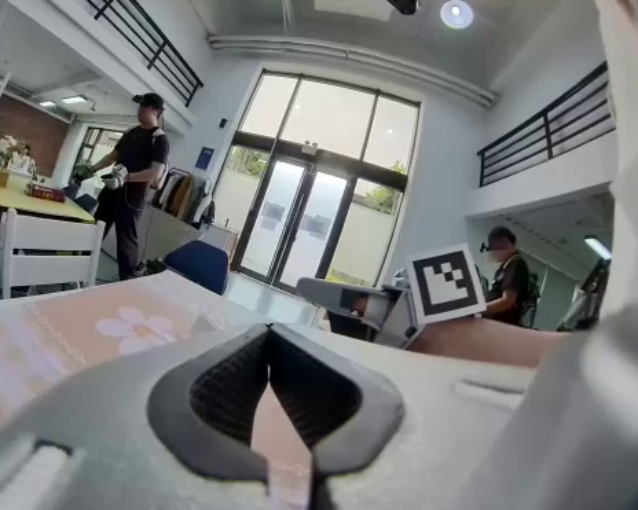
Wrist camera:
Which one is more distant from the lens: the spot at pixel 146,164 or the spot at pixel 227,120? spot at pixel 227,120
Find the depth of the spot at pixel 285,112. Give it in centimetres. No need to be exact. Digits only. 368
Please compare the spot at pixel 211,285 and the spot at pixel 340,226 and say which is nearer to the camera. spot at pixel 211,285
